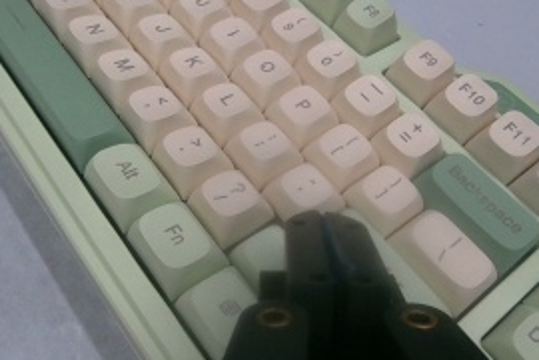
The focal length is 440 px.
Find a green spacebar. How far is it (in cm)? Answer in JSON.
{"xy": [80, 121], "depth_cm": 12.2}
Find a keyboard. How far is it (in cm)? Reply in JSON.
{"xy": [198, 117], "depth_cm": 13.2}
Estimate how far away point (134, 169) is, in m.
0.116
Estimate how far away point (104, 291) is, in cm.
10.8
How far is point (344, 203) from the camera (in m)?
0.124
